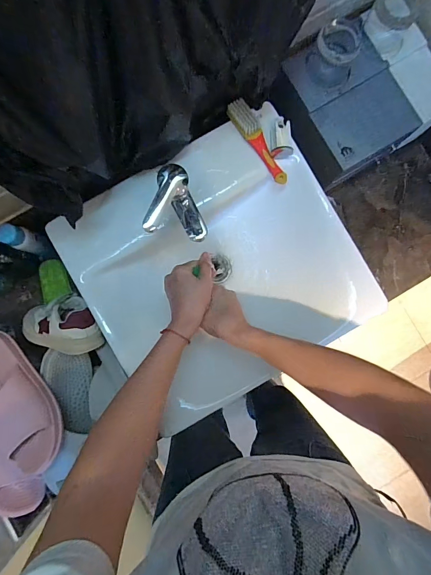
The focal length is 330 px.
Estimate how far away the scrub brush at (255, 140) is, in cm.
57.8
